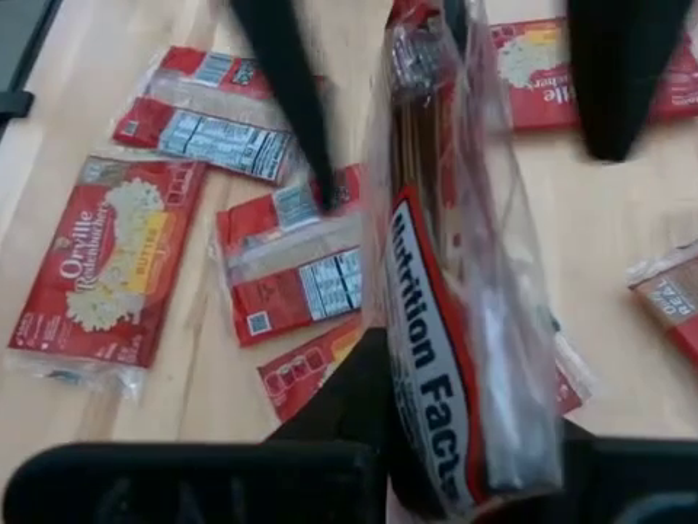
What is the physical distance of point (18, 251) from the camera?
0.362m

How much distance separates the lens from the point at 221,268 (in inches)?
12.70

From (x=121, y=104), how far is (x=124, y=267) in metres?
0.168

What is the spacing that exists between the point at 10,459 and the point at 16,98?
316mm

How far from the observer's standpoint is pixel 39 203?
378 mm

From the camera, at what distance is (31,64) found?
0.448m

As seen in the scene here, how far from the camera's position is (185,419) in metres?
0.292

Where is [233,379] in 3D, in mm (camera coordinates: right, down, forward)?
(-74, 75, 297)

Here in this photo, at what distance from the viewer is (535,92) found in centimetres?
33.2

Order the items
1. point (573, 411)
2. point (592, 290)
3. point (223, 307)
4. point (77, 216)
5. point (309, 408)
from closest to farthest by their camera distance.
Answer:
point (309, 408) → point (573, 411) → point (592, 290) → point (223, 307) → point (77, 216)

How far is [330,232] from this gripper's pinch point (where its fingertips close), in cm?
21.1

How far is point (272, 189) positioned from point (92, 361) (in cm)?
16.9

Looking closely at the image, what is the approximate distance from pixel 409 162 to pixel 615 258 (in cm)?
26.7

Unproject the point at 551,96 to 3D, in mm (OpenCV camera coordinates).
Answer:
(142, -116, 329)

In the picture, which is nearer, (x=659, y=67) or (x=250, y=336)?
(x=659, y=67)

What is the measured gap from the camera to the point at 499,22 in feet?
1.246

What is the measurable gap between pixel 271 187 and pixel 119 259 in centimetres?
11.9

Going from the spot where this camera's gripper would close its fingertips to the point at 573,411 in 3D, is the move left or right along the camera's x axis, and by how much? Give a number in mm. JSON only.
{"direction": "right", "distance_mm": 116}

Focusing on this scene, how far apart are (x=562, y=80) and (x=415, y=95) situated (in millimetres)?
306

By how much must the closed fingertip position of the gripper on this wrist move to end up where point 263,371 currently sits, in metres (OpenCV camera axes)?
(-0.063, 0.049, 0.180)

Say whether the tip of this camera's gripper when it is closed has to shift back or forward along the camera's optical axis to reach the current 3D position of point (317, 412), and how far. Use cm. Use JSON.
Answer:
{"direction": "back", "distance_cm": 4.4}

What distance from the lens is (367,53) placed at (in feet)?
1.278

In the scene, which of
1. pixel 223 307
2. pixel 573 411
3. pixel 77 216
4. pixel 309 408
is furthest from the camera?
pixel 77 216

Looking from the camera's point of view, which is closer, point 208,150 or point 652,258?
point 652,258

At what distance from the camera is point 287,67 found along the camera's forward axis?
0.064 meters

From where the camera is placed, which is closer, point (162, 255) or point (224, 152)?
point (162, 255)

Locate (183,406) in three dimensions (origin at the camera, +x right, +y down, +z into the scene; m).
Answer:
(-0.105, 0.092, 0.295)
